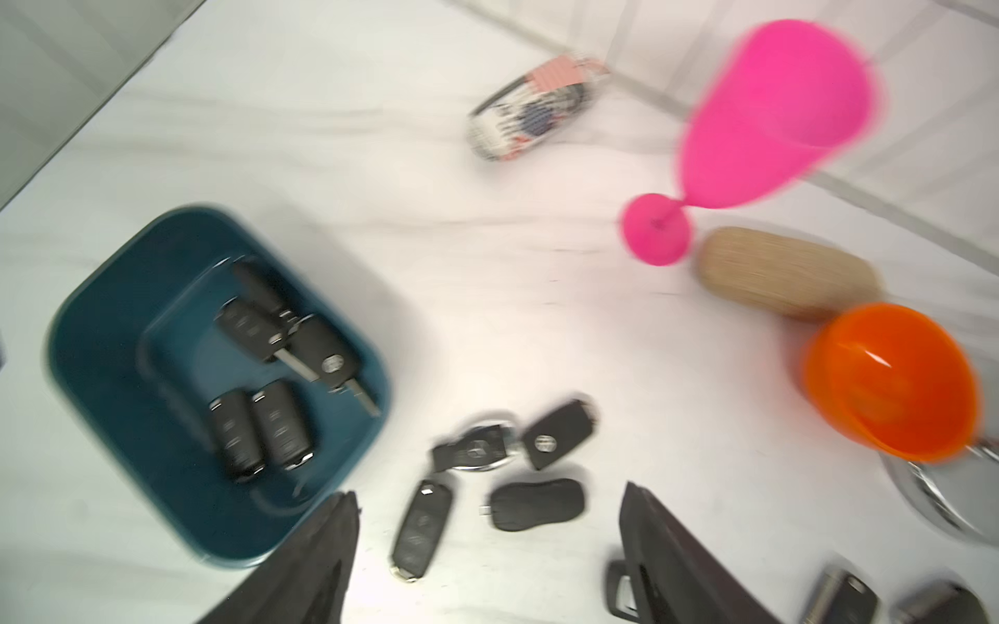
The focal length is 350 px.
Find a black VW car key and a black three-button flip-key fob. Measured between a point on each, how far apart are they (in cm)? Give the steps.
Black VW car key: at (286, 436), depth ≈ 28.2 cm
Black three-button flip-key fob: at (560, 432), depth ≈ 29.6 cm
Gap in the image plane ≈ 22.3 cm
Depth gap = 29.6 - 28.2 = 1.4 cm
Total distance = √(gap in the image plane² + depth gap²) = √(22.3² + 1.4²) = 22.3 cm
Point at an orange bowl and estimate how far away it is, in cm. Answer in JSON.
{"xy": [889, 378], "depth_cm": 30.8}
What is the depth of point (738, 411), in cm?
32.2
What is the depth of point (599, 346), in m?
0.332
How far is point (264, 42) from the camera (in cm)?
40.9
